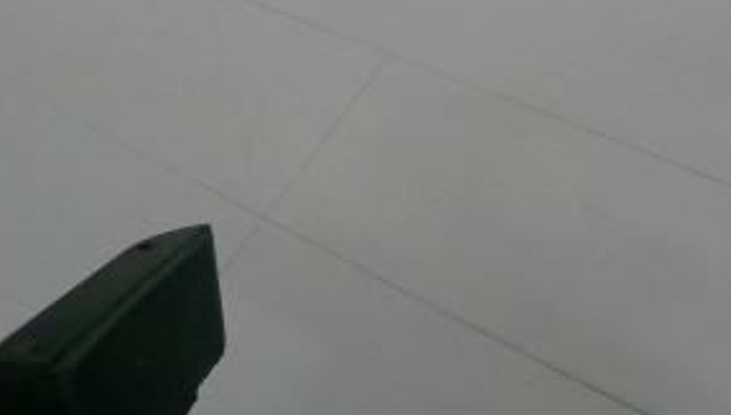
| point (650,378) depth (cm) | 16.4 |
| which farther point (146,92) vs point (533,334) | point (146,92) |
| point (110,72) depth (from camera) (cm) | 26.6 |
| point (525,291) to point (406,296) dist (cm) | 4.1 |
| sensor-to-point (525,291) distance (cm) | 18.5 |
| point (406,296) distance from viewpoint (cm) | 19.1 |
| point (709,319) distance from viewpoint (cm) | 16.9 |
